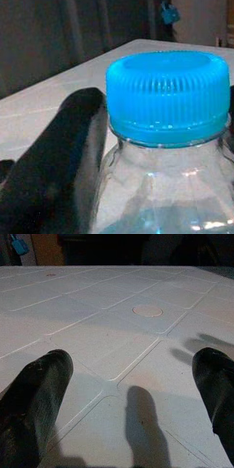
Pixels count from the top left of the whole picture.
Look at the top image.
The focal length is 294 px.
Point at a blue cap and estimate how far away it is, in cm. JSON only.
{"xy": [168, 95], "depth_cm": 6.7}
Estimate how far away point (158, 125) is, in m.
0.07
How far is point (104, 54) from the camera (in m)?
0.79
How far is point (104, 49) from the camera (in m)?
0.81
